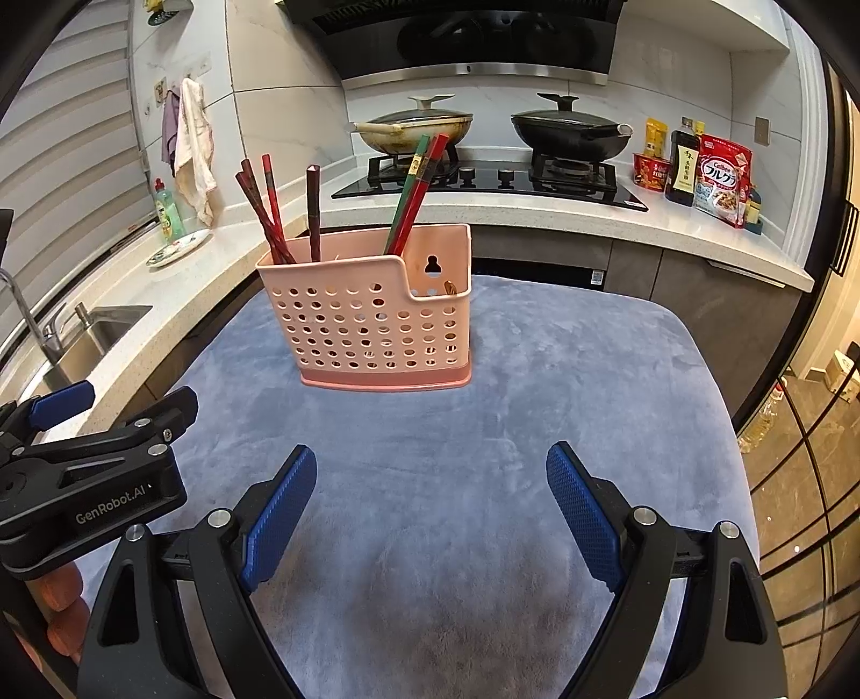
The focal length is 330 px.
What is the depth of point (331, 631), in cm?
16.7
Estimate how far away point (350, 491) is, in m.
0.25
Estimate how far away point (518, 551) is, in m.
0.21
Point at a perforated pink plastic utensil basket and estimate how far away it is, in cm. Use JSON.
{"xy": [365, 319], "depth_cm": 27.6}
